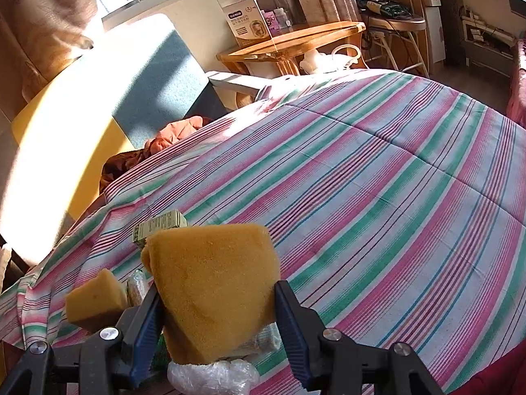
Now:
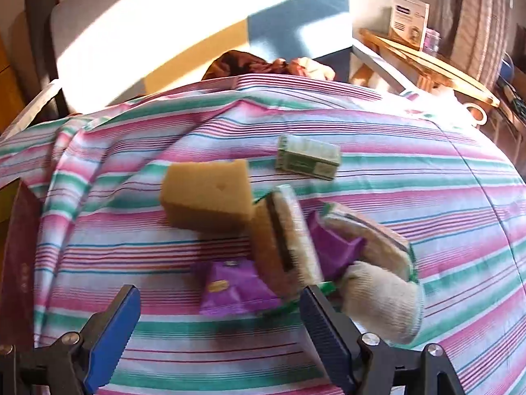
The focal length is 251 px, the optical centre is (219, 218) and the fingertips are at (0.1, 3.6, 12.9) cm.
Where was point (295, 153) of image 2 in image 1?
[144, 237]
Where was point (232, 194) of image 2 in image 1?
[102, 298]
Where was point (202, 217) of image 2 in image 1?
[97, 320]
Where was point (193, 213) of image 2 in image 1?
[91, 321]
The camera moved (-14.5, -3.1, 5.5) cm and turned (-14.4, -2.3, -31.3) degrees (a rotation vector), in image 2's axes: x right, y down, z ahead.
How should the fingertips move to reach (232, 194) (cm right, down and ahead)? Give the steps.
Match in image 1: (102, 298)
Lens distortion: too large to triangulate
Depth by eye ~ 20.8 cm
Right of the camera = (x - centre x) * depth / focal length = (232 - 219) * 20.8 / 251 = 1.1 cm
Down from the camera = (y - centre y) * depth / focal length = (194 - 218) * 20.8 / 251 = -2.0 cm
Offset = (right, down, depth) - fingertips = (1.1, -2.0, 20.8) - (0.1, 3.6, 12.9) = (1.0, -5.6, 7.9) cm
Between the fingers? no
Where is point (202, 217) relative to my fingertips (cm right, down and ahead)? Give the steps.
Match in image 1: (97, 320)
Lens distortion: too large to triangulate
Depth by eye ~ 21.5 cm
Right of the camera = (x - centre x) * depth / focal length = (202 - 219) * 21.5 / 251 = -1.5 cm
Down from the camera = (y - centre y) * depth / focal length = (217 - 218) * 21.5 / 251 = -0.1 cm
Offset = (right, down, depth) - fingertips = (-1.5, -0.1, 21.5) - (0.1, 3.6, 12.9) = (-1.6, -3.7, 8.6) cm
Between the fingers? no
